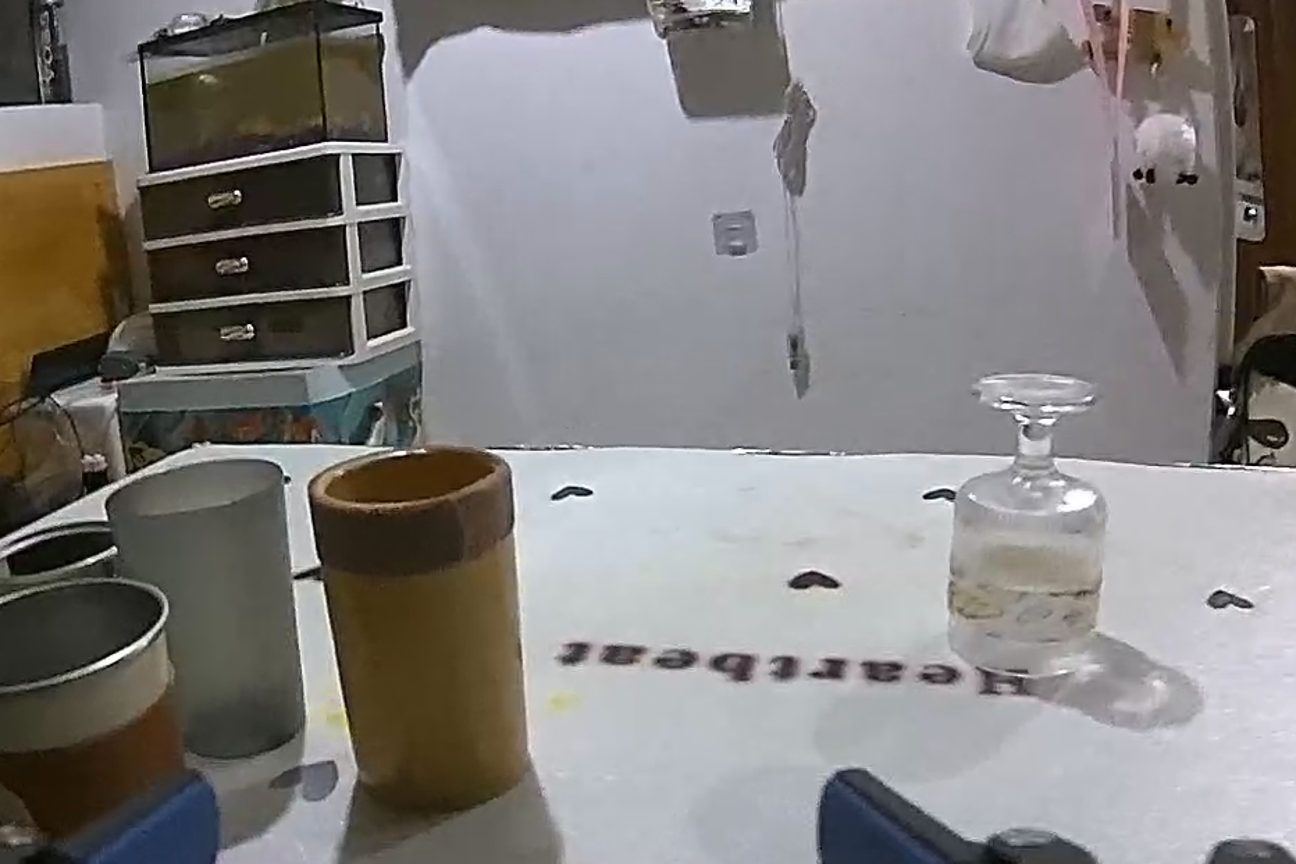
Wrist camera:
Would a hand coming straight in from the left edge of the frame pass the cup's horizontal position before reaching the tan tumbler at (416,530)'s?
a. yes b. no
a.
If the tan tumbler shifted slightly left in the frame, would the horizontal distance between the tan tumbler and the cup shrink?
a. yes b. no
a.
